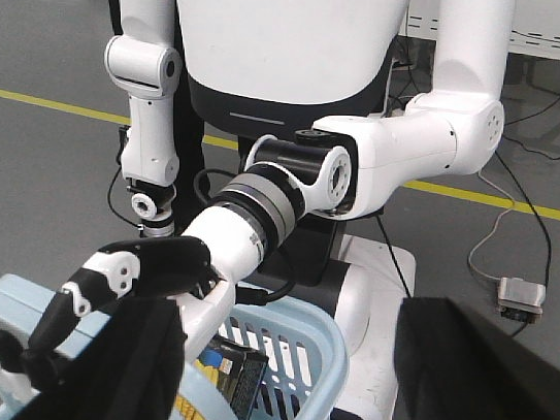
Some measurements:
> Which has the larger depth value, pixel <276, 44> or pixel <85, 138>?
Pixel <85, 138>.
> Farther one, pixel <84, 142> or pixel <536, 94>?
Pixel <536, 94>.
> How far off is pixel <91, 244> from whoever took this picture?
About 5.5 feet.
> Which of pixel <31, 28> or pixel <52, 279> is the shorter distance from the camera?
Pixel <52, 279>.
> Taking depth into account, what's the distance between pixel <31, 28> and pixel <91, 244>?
About 7.4 feet.
